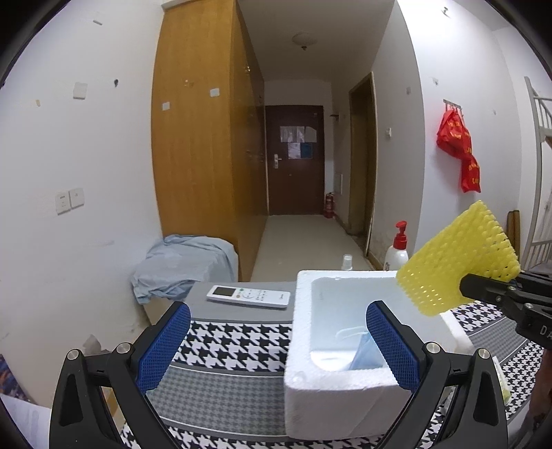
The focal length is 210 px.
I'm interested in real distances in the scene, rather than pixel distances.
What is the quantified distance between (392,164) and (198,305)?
1.79m

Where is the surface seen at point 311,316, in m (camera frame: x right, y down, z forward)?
(0.032, 0.073, 0.195)

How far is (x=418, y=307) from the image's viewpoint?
160 mm

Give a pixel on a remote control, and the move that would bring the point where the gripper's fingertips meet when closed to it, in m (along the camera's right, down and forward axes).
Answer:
(249, 296), offset (-0.063, 0.092, 0.335)

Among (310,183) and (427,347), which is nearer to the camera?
(427,347)

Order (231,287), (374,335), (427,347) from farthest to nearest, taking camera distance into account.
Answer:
(231,287), (374,335), (427,347)

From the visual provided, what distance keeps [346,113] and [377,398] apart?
3219 mm

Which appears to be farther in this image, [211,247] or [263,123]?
[263,123]

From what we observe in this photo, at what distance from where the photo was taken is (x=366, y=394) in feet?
0.38

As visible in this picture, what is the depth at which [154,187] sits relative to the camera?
4.247ft

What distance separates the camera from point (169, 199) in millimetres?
1338

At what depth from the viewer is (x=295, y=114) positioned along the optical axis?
3.29 m

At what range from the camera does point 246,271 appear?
1.75m

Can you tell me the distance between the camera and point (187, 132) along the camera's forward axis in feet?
3.82

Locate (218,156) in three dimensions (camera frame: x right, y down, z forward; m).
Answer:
(-0.372, -0.529, 1.228)

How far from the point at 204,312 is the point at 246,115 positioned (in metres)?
1.80

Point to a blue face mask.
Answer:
[364,352]

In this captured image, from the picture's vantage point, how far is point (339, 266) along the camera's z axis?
2116 mm

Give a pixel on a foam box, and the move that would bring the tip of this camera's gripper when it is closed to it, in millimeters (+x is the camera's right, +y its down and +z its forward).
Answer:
(328, 390), offset (35, 69, -14)

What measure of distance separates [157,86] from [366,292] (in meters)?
1.68
